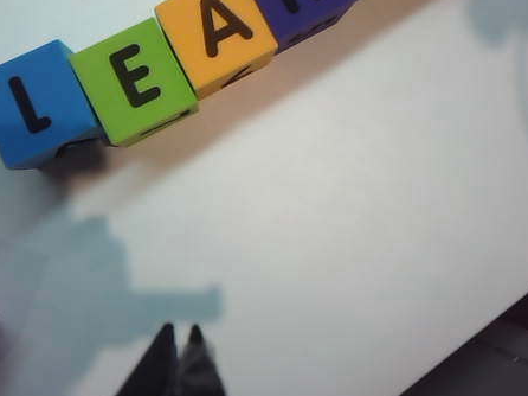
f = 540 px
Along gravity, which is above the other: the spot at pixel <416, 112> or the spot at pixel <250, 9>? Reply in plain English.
The spot at pixel <250, 9> is higher.
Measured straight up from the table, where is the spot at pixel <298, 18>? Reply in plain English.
It's 5.1 centimeters up.
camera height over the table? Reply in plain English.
It's 32.7 centimeters up.
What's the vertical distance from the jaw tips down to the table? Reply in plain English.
The drop is 22.9 centimeters.
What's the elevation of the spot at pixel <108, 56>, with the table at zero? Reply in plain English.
Its height is 5.3 centimeters.
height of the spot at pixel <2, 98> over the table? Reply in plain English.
Its height is 5.3 centimeters.
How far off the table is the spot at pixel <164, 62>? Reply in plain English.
Its height is 5.2 centimeters.
